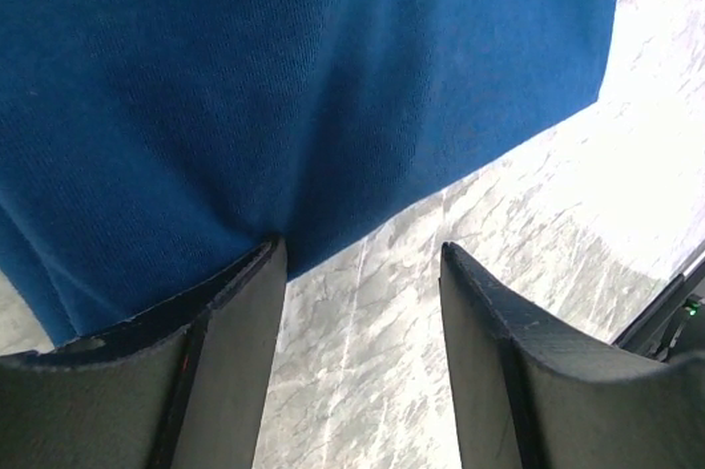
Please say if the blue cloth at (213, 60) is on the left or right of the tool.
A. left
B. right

A

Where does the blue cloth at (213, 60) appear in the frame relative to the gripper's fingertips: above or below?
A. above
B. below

A

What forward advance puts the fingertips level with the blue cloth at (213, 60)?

11 millimeters

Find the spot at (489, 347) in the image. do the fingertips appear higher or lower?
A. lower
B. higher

B

